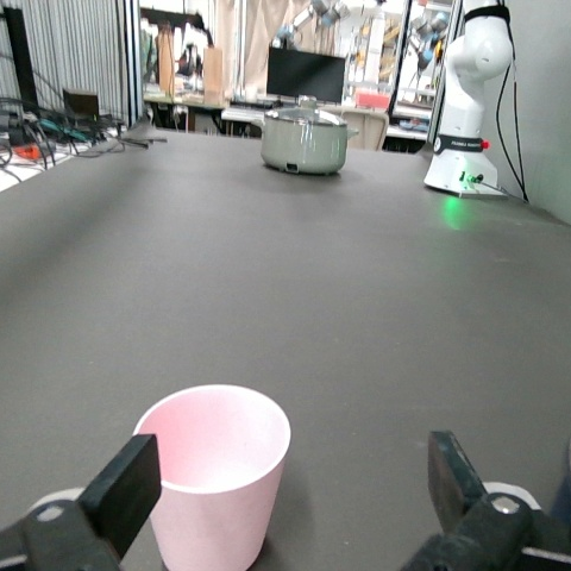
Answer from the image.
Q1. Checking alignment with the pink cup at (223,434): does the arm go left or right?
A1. Left

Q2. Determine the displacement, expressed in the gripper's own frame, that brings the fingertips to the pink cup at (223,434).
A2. Left: 48 mm, down: 27 mm, forward: 91 mm

